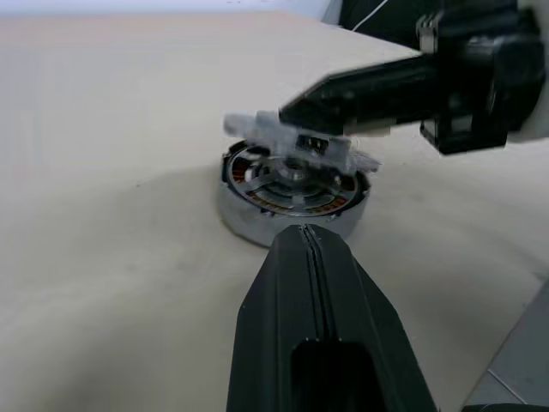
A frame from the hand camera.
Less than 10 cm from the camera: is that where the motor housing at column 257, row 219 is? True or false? false
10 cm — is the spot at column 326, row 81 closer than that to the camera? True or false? false
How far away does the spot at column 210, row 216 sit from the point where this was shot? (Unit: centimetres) 20
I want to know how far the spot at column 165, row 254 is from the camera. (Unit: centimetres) 17
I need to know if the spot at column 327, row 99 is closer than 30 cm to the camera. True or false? true
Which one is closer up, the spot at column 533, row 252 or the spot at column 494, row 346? spot at column 494, row 346
